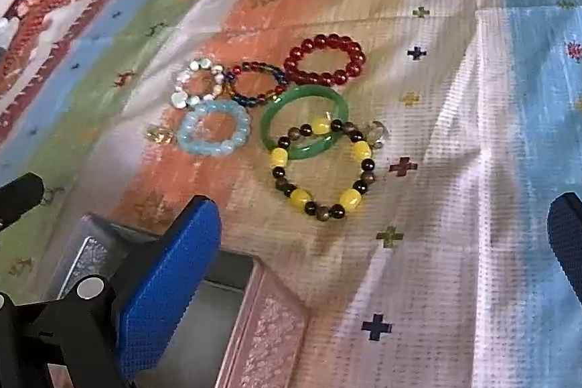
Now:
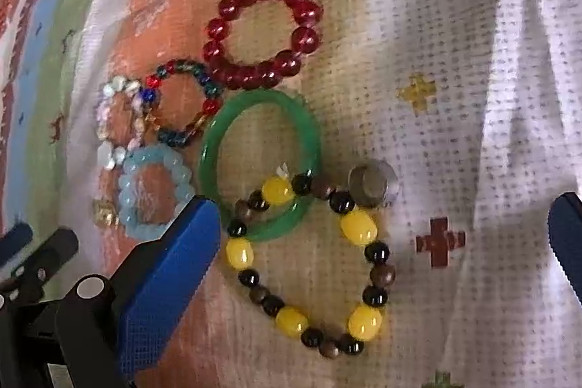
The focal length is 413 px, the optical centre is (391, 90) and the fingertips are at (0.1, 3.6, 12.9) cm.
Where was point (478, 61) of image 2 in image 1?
[442, 91]
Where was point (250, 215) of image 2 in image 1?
[297, 136]
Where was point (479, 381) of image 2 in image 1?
[413, 230]
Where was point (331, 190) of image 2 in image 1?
[353, 129]
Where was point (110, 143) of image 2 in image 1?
[185, 93]
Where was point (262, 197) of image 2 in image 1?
[310, 127]
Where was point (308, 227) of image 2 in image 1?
[327, 155]
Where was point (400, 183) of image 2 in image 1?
[389, 139]
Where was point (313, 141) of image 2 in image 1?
[344, 114]
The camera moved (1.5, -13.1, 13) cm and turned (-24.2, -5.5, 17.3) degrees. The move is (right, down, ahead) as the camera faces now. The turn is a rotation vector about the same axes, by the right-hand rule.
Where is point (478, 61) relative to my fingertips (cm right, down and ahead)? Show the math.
In image 1: (442, 91)
Lens distortion: small
Without the rotation = (442, 91) rotated by (24.2, 5.5, -17.3) degrees = (459, -118)
Parallax in y = -118 - 61 = -179 px
Pixels from centre = -118 - 90 = -208 px
Depth = (focal length × move down - pixels from centre × move ahead) / parallax = (413 × (-13.1) - (-208) × 13) / (-179) = (-5410.3 - (-2704)) / (-179) = -2706.3 / (-179) = 15.1 cm
Right of the camera = (x - centre x) × depth / focal length = (478 - 391) × 15.1 / 413 = 3.2 cm
Down from the camera = (y - centre y) × depth / focal length = (61 - 90) × 15.1 / 413 = -1.1 cm
Offset = (right, down, depth) - fingertips = (3.2, -1.1, 15.1) - (0.1, 3.6, 12.9) = (3.1, -4.7, 2.2) cm
Would the fingertips close on that exact spot? no
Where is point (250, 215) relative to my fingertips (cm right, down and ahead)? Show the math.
In image 1: (297, 136)
Lens distortion: large, but it mostly cancels out here
Without the rotation = (297, 136) rotated by (24.2, 5.5, -17.3) degrees = (327, -19)
Parallax in y = -19 - 215 = -234 px
Pixels from centre = -19 - 90 = -109 px
Depth = (focal length × move down - pixels from centre × move ahead) / parallax = (413 × (-13.1) - (-109) × 13) / (-234) = (-5410.3 - (-1417)) / (-234) = -3993.3 / (-234) = 17.1 cm
Right of the camera ≈ -6.3 cm
Down from the camera ≈ 5.6 cm
Offset = (right, down, depth) - fingertips = (-6.3, 5.6, 17.1) - (0.1, 3.6, 12.9) = (-6.4, 2.0, 4.2) cm
Would the fingertips close on that exact spot? no
